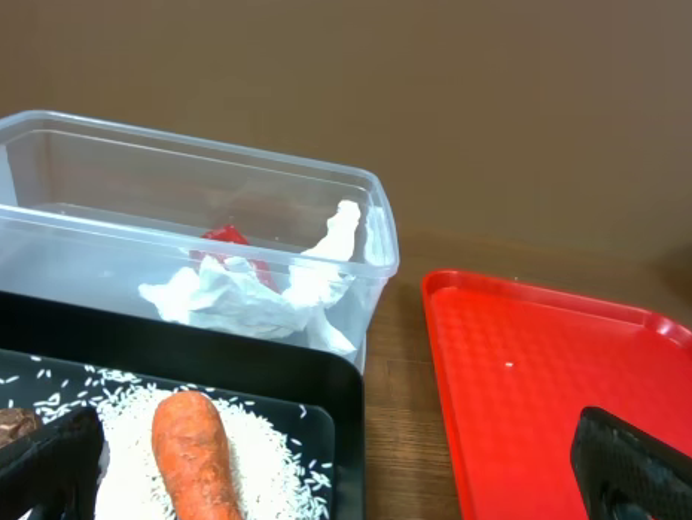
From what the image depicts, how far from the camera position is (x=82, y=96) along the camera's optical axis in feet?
1.788

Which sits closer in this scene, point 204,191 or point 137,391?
point 137,391

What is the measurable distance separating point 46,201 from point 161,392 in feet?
0.866

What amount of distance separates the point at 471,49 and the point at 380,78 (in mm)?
104

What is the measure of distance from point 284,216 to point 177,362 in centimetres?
20.3

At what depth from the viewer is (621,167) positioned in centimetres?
61.2

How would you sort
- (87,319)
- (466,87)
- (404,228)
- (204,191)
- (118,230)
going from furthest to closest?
(404,228), (466,87), (204,191), (87,319), (118,230)

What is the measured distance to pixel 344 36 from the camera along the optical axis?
0.523 meters

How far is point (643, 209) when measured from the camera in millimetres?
643

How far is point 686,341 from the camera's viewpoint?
497mm

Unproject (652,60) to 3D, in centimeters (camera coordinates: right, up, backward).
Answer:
(34.9, 22.7, -54.6)

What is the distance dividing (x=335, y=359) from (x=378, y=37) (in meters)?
0.377

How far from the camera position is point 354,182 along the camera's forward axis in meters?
0.449

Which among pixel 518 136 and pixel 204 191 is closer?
pixel 204 191

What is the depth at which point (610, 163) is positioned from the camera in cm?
60.8

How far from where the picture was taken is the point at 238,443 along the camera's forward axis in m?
0.285

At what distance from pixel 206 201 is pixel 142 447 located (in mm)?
257

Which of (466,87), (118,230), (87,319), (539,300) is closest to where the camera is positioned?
(118,230)

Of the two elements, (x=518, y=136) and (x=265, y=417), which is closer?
(x=265, y=417)

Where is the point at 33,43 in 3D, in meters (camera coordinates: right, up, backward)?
(-0.338, 0.233, -0.515)

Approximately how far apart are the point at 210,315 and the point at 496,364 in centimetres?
24.0

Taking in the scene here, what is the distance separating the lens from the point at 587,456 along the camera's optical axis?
0.297 feet

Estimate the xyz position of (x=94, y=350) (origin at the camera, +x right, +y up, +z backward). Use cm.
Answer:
(-16.2, -5.9, -30.9)
